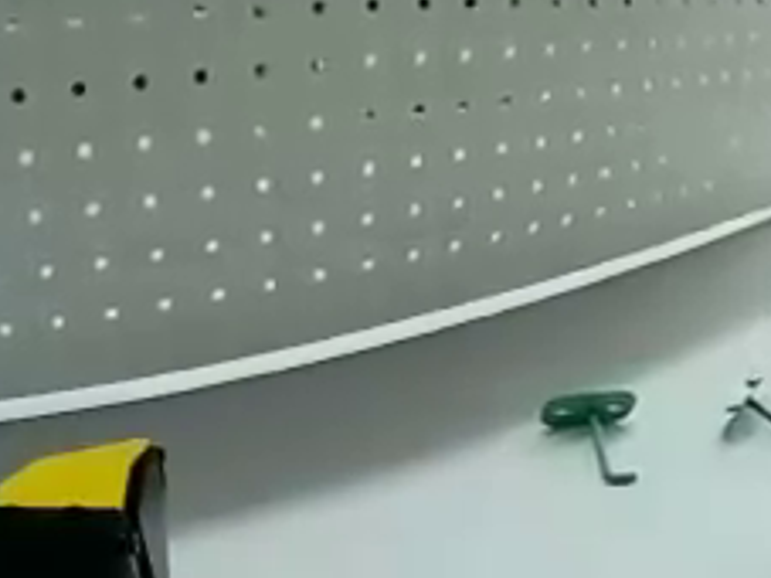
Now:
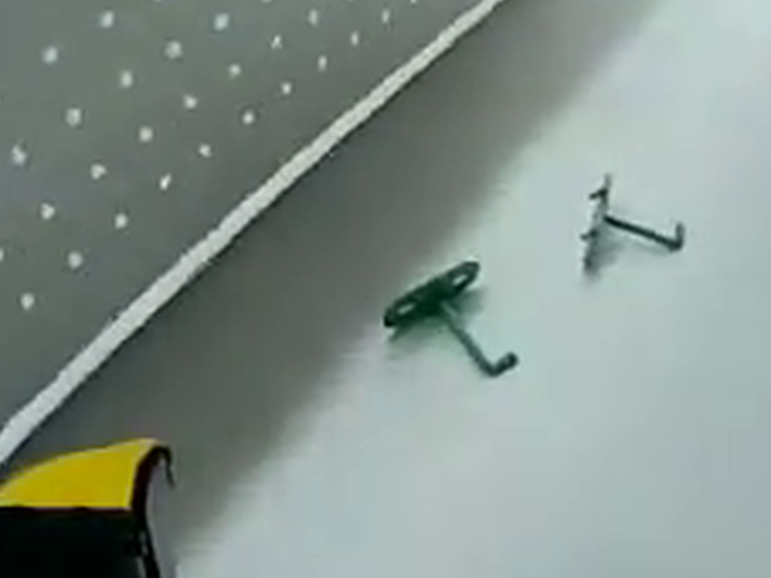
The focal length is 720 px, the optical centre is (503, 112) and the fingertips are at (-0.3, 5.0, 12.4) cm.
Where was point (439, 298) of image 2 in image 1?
[591, 413]
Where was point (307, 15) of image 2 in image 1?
[557, 175]
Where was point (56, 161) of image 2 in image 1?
[294, 202]
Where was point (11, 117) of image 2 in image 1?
[268, 154]
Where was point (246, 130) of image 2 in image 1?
[468, 249]
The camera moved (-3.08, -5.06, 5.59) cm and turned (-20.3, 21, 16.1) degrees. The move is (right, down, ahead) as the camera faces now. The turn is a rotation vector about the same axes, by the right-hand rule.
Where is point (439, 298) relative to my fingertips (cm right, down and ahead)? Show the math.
Same point in image 1: (591, 413)
Lens distortion: too large to triangulate
Depth: about 28.2 cm
Right of the camera: about -2.6 cm
Down from the camera: about 7.5 cm
Offset = (right, down, depth) - fingertips = (-2.6, 7.5, 28.2) - (-0.3, 5.0, 12.4) = (-2.3, 2.5, 15.8) cm
Between the fingers? no
